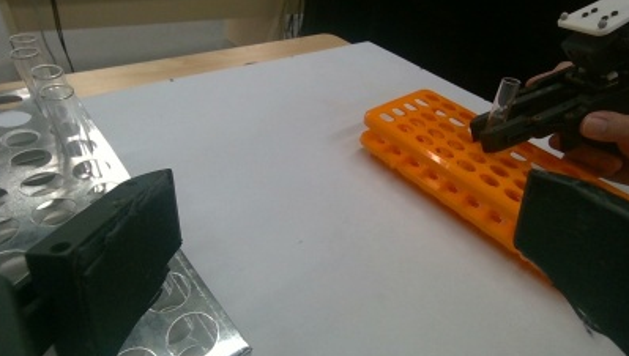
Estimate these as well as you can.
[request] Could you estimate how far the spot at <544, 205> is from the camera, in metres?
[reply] Estimated at 0.08 metres.
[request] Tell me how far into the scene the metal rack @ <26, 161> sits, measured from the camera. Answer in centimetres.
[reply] Looks like 19 centimetres.
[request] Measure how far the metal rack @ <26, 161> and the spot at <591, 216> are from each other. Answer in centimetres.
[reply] approx 25 centimetres
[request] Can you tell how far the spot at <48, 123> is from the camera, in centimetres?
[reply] It's about 21 centimetres away.
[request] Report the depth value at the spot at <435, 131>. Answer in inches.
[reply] It's 14 inches away.
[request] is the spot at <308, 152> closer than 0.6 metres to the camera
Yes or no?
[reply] yes
